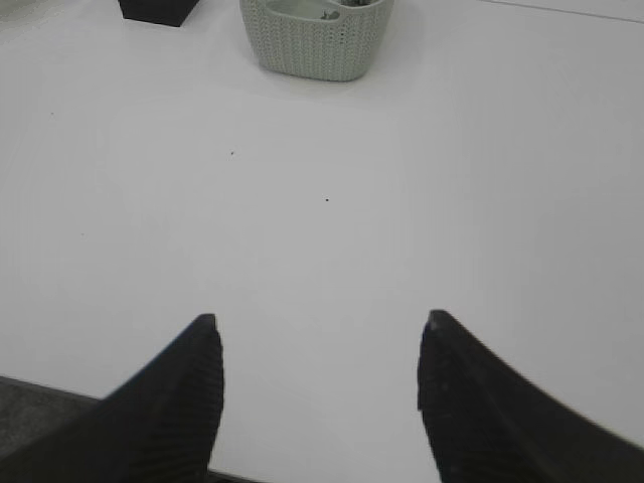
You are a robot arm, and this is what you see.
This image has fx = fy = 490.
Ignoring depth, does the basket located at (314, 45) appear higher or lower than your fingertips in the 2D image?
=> Higher.
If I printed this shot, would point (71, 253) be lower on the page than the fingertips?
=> No.
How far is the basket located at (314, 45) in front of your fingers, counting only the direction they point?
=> About 16 in.
